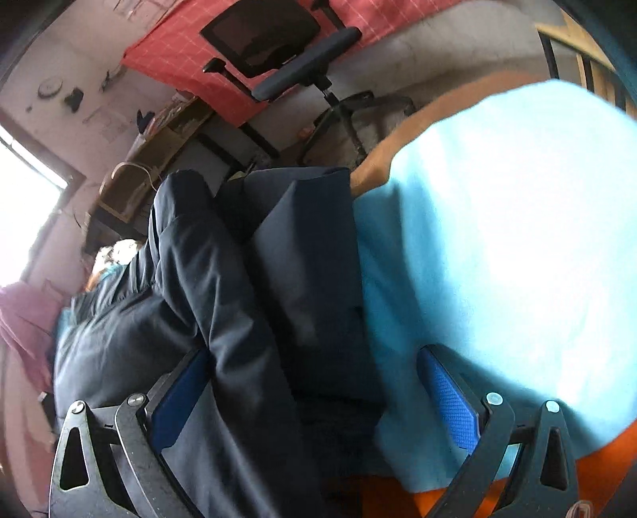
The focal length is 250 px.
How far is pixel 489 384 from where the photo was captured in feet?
0.225

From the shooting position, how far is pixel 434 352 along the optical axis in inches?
3.46

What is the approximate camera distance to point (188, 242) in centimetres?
10.3

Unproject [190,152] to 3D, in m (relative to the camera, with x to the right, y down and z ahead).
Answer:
(-0.832, -0.825, 1.321)

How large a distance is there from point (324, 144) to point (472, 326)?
4.398ft

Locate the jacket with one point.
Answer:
[246, 303]

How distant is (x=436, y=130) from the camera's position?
10.6cm

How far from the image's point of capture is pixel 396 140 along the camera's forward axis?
134 mm

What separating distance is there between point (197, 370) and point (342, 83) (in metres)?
1.535

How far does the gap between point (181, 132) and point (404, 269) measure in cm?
124.7

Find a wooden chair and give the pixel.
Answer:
(589, 64)

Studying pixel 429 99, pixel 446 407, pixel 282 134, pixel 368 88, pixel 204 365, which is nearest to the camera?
pixel 446 407

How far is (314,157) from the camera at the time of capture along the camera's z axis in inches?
47.04

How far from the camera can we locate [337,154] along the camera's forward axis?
107.6 centimetres

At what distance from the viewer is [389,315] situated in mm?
110

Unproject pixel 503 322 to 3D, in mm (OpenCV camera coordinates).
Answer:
(70, 17, 71)

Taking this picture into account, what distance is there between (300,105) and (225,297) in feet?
5.046

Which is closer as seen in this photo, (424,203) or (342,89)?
(424,203)

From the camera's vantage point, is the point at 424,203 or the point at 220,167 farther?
the point at 220,167
